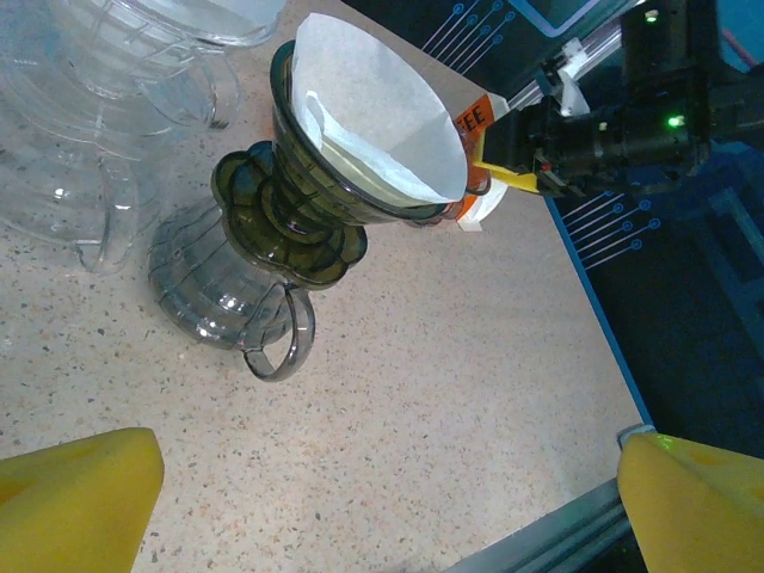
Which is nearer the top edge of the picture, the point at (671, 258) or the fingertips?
the point at (671, 258)
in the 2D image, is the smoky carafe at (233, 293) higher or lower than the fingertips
higher
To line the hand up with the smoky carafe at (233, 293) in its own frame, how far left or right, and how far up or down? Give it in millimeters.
90 to the left, 53 down
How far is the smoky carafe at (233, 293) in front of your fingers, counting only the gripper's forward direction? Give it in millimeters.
168
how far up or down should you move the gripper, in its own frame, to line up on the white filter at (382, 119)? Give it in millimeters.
38 up
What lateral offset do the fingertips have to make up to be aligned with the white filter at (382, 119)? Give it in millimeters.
5 to the left
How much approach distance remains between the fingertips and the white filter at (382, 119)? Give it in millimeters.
201
